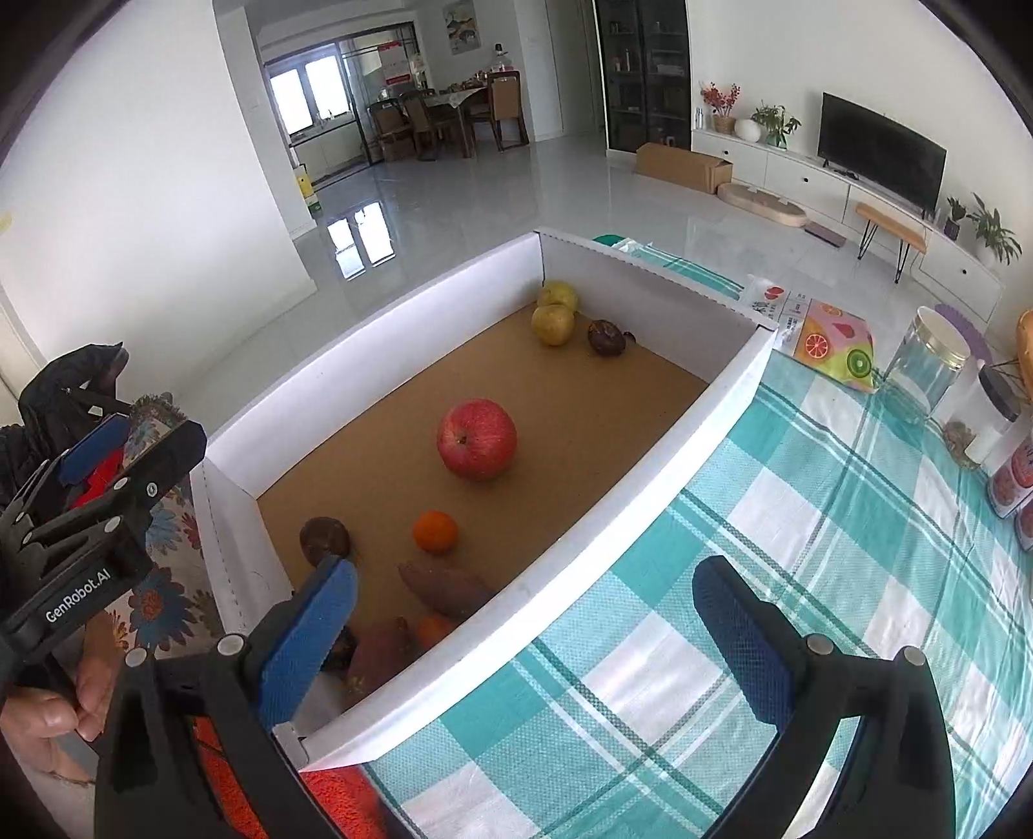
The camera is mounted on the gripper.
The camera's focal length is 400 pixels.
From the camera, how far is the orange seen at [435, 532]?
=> That's 30.4 centimetres.
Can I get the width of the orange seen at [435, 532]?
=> The orange seen at [435, 532]: about 3.7 centimetres.
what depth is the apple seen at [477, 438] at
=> Approximately 31.6 centimetres.
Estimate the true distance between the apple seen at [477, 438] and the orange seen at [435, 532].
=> Somewhere around 8.2 centimetres.
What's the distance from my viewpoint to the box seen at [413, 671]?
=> Looks like 17.4 centimetres.
